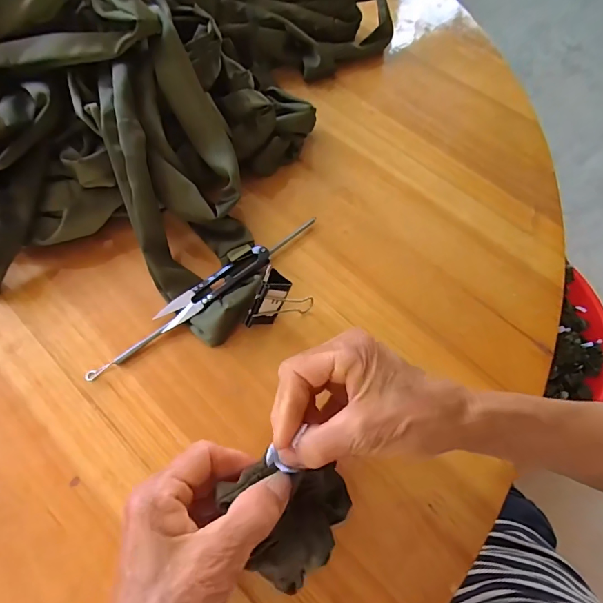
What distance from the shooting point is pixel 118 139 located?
12.61 inches

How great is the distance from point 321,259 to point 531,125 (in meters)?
0.279

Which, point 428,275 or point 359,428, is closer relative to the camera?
point 359,428

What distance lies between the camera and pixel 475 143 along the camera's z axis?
1.412 ft

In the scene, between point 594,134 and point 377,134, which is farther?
point 594,134

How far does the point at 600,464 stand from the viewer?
243mm

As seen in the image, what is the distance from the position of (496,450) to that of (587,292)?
943mm

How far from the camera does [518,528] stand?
43.3 cm

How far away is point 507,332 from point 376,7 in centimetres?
39.5

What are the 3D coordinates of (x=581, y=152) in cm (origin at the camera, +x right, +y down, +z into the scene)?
(110.0, -58.5, 163.4)

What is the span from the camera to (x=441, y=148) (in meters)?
0.426

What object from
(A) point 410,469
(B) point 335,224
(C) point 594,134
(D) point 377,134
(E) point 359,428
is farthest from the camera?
(C) point 594,134

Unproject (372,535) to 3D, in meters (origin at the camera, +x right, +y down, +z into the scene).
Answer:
(0.046, 0.151, 0.268)

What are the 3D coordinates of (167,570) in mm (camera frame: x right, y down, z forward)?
(-59, 118, 183)

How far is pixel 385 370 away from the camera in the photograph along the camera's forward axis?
222mm

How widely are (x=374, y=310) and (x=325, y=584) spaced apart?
192 mm

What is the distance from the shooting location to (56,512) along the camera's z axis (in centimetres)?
26.8

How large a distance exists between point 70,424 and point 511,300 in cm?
35.3

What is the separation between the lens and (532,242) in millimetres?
373

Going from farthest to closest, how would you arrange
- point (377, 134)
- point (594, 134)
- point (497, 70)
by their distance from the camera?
point (594, 134) > point (497, 70) > point (377, 134)

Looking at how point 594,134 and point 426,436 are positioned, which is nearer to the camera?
point 426,436

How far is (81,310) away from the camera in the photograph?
0.333m

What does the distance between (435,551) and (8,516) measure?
0.900 ft
